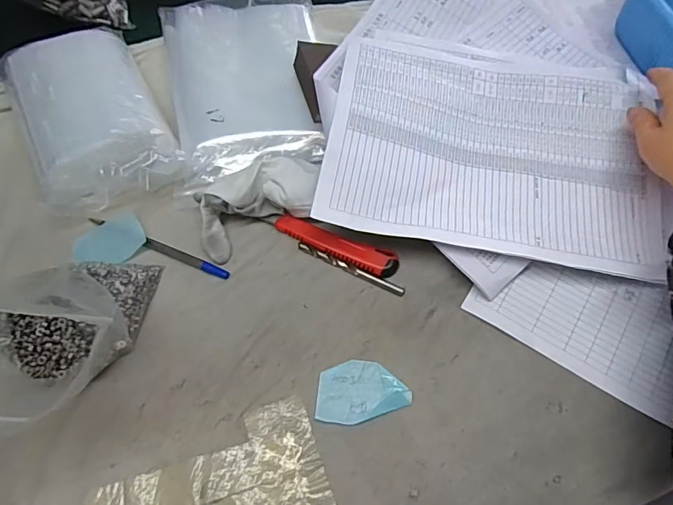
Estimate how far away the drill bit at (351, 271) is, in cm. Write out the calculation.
Edge pixels: (297, 247), (405, 293)
Actual size parallel to the image plane ≈ 10.1 cm
Apparent size = sqrt((405 - 297)^2 + (293 - 247)^2) = 117 px
Focal length ≈ 470 px
Depth = focal length * actual size / apparent size = 470 * 10.1 / 117 = 40.6 cm
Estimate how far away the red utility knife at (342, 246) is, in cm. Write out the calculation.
Edge pixels: (273, 222), (398, 269)
Actual size parallel to the image plane ≈ 11.8 cm
Apparent size = sqrt((398 - 273)^2 + (269 - 222)^2) = 134 px
Depth = focal length * actual size / apparent size = 470 * 11.8 / 134 = 41.4 cm
